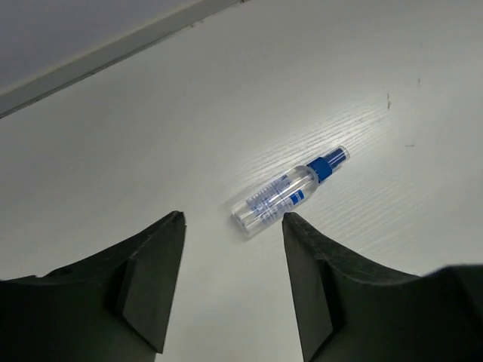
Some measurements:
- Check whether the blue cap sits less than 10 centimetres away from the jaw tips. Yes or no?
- no
